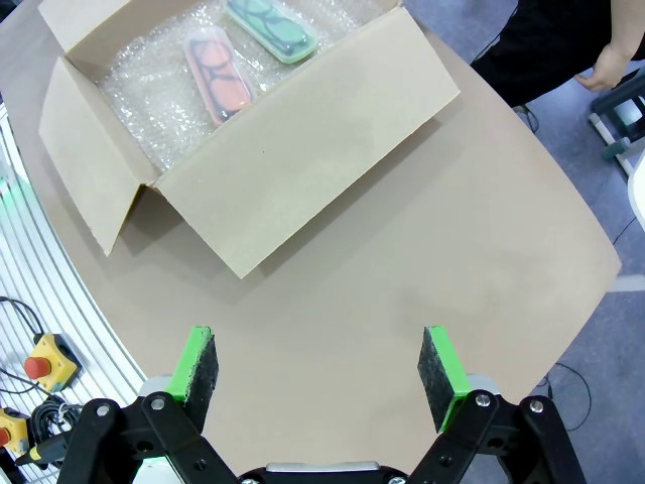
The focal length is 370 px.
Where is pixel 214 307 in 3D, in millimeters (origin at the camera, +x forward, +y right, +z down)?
(409, -127, 68)

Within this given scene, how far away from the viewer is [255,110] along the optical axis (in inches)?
13.39

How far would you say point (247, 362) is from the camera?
0.403 metres

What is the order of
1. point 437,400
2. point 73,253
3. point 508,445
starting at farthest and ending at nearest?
1. point 73,253
2. point 437,400
3. point 508,445

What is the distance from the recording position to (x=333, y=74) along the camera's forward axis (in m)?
0.349

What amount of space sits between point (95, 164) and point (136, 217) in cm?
9.5

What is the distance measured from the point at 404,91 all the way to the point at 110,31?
39.2 centimetres

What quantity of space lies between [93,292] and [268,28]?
41.9 centimetres

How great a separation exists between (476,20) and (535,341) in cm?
164.2

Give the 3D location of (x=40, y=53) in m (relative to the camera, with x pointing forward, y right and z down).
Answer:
(0.457, -0.524, -0.362)

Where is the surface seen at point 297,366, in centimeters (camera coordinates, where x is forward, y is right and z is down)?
(40.4, -2.9, 13.5)

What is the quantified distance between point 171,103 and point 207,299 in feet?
0.857

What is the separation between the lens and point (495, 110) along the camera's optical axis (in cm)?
44.4

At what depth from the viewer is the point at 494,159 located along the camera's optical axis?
43.5cm

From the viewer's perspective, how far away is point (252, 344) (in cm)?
40.6

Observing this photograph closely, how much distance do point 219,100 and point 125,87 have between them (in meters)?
0.156

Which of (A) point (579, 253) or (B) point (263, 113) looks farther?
(A) point (579, 253)

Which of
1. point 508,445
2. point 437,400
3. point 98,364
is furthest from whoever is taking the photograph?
point 98,364

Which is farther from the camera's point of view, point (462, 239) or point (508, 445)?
point (462, 239)

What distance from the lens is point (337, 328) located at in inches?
16.11

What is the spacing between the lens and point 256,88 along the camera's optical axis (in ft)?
1.417

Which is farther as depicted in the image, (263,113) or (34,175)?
(34,175)

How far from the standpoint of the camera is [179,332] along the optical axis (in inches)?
15.98
